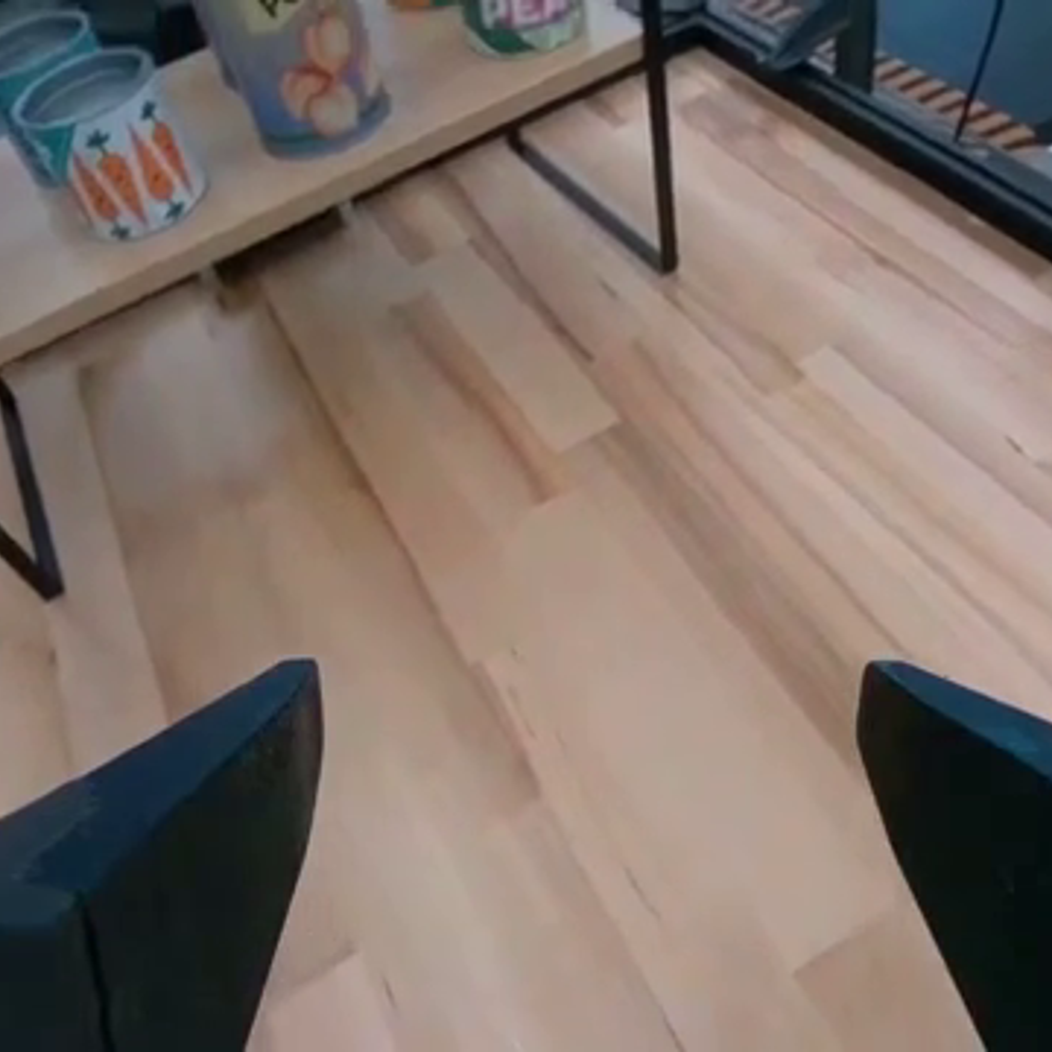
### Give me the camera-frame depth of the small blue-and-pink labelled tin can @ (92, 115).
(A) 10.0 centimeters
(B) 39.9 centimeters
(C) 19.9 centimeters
(B)

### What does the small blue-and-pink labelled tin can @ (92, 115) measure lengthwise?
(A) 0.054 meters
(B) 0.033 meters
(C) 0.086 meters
(C)

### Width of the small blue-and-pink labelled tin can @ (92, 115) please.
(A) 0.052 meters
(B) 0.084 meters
(A)

